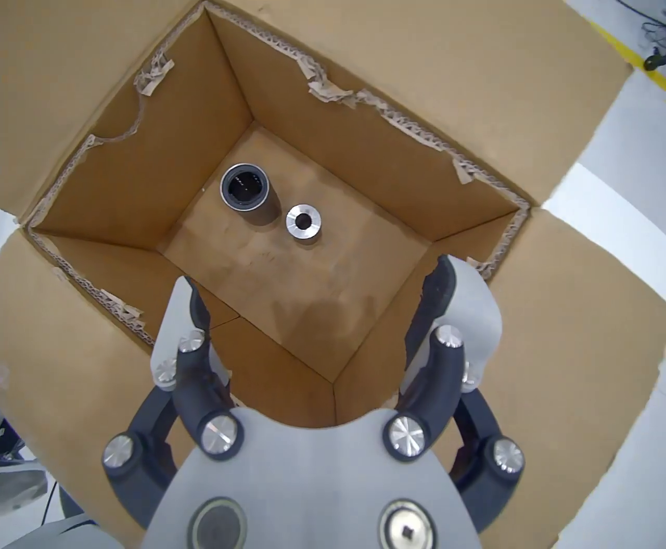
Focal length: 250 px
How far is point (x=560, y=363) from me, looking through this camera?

about 5.7 inches

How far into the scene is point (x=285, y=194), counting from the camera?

about 12.6 inches

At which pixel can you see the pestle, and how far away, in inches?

pestle not found

